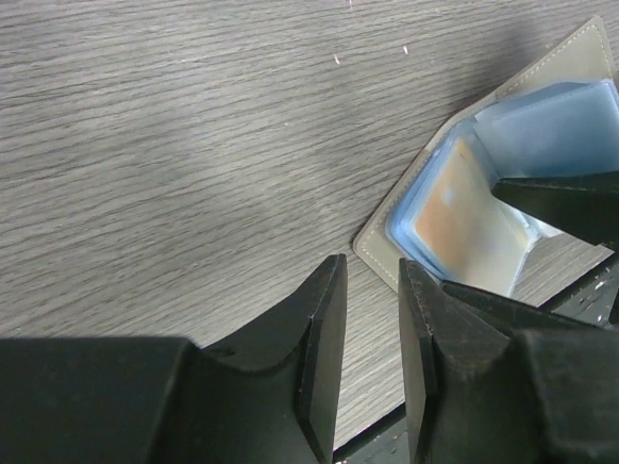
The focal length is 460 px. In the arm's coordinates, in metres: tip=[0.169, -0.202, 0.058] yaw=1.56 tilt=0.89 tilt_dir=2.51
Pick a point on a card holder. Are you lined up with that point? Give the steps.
Card holder: pixel (439, 216)
Where the gripper would land if lowered vertically: (302, 237)
Offset right in the image ≈ 0.068 m
Offset up in the image ≈ 0.002 m
Image right, in the arm's axes = (cos(yaw), sin(yaw)) = (cos(1.56), sin(1.56)) = (0.011, 1.000)
Image up, in the arm's axes = (-sin(yaw), cos(yaw)) = (-1.000, 0.011)
Move = offset right * image right + offset up * image up = 0.068 * (0.011, 1.000) + 0.002 * (-1.000, 0.011) = (-0.001, 0.068) m
Target = tip + move = (0.169, -0.202) + (-0.001, 0.068) = (0.168, -0.134) m
Length of the move = sqrt((-0.001)^2 + 0.068^2) = 0.068 m
Lined up (within 0.02 m)? 0.068 >= 0.02, so no
